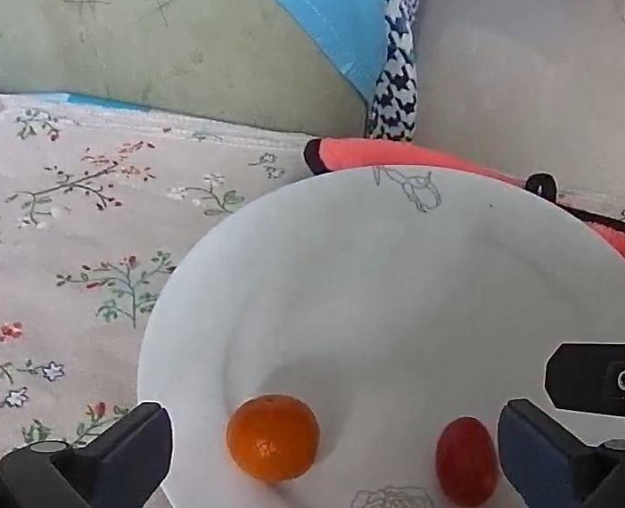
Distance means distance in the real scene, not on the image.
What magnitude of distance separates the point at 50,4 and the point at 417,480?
337 millimetres

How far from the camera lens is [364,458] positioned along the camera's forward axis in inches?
8.86

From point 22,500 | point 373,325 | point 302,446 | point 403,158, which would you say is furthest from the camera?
point 403,158

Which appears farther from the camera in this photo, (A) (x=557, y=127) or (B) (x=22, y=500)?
(A) (x=557, y=127)

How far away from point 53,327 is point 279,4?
0.204 m

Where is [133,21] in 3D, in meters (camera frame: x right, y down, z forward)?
(-0.106, -0.136, 0.366)

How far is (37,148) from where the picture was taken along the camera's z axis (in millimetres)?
362

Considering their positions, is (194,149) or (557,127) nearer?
(194,149)

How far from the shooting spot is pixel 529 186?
31.5cm

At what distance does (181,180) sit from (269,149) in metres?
0.054

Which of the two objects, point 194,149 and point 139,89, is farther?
point 139,89

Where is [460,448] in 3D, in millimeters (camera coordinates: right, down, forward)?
(51, 68, 223)

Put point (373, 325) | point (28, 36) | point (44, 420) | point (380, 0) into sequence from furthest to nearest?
point (28, 36) > point (380, 0) > point (373, 325) > point (44, 420)

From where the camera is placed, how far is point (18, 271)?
0.943ft

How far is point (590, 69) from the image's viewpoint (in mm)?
1242

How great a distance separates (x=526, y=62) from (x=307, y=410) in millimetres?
1182

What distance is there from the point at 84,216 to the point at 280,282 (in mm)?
115

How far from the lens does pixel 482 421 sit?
9.27 inches

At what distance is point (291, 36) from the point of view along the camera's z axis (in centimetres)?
35.4

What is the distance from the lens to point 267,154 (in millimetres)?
368

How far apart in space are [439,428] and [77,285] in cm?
16.7

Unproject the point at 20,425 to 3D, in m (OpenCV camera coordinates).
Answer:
(-0.110, 0.064, 0.229)

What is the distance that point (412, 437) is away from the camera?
23.2cm
